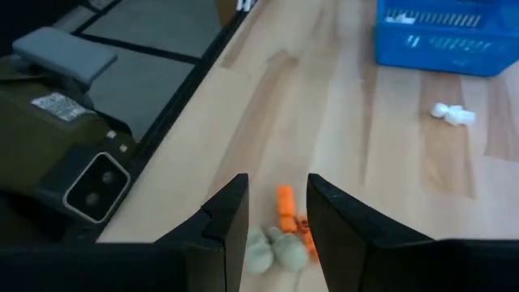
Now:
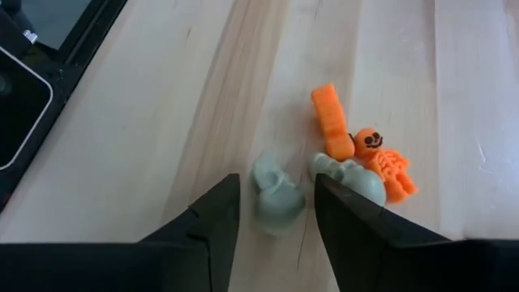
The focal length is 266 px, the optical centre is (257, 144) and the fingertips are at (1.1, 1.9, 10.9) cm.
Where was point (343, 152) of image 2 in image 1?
[288, 227]
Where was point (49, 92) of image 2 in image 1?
[127, 178]
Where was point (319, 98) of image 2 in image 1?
[281, 193]
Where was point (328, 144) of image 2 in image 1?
[280, 221]
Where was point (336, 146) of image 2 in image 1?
[285, 223]
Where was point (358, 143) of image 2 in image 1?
[298, 223]
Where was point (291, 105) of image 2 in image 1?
[265, 193]
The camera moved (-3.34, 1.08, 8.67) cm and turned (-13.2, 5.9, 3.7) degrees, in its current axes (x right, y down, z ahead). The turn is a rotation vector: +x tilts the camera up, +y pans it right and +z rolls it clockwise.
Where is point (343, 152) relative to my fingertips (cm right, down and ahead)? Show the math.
Same point in image 1: (288, 227)
Lens distortion: small
Without the rotation = (288, 227) rotated by (13.2, -5.9, -3.7) degrees = (263, 162)
Parallax in x = 263 - 343 = -80 px
Pixels from centre = 263 - 257 = 6 px
Depth = (focal length * move right - pixels from centre * move ahead) / parallax = (266 * (-3.34) - 6 * 8.67) / (-80) = (-888.44 - 52.02) / (-80) = -940.46 / (-80) = 11.8 cm
Right of the camera = (x - centre x) * depth / focal length = (343 - 257) * 11.8 / 266 = 3.8 cm
Down from the camera = (y - centre y) * depth / focal length = (152 - 144) * 11.8 / 266 = 0.4 cm
From the fingertips = (right, down, depth) - fingertips = (3.8, 0.4, 11.8) - (1.1, 1.9, 10.9) = (2.7, -1.5, 0.9) cm
Between the fingers? maybe
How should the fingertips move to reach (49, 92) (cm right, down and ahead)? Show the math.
Same point in image 1: (127, 178)
Lens distortion: small
Without the rotation = (127, 178) rotated by (13.2, -5.9, -3.7) degrees = (93, 126)
Parallax in x = 93 - 49 = 44 px
Pixels from centre = 93 - 257 = -164 px
Depth = (focal length * move right - pixels from centre * move ahead) / parallax = (266 * (-3.34) - (-164) * 8.67) / 44 = (-888.44 - (-1421.88)) / 44 = 533.44 / 44 = 12.1 cm
Right of the camera = (x - centre x) * depth / focal length = (49 - 257) * 12.1 / 266 = -9.5 cm
Down from the camera = (y - centre y) * depth / focal length = (92 - 144) * 12.1 / 266 = -2.4 cm
From the fingertips = (right, down, depth) - fingertips = (-9.5, -2.4, 12.1) - (1.1, 1.9, 10.9) = (-10.6, -4.3, 1.2) cm
Between the fingers? no
